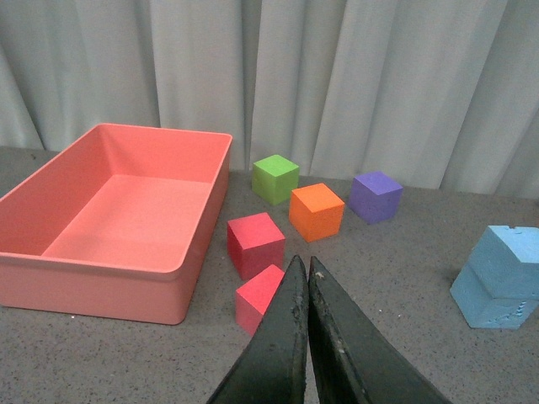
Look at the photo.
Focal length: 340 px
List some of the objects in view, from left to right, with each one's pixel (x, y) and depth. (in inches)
- pink plastic bin: [120, 223], 21.0 in
- red cube: [253, 298], 14.0 in
- red cube: [255, 243], 16.7 in
- green cube: [274, 178], 22.6 in
- orange cube: [316, 212], 19.3 in
- purple cube: [374, 197], 21.5 in
- gray curtain: [427, 93], 22.6 in
- light blue cube: [478, 307], 15.6 in
- light blue cube: [505, 259], 14.1 in

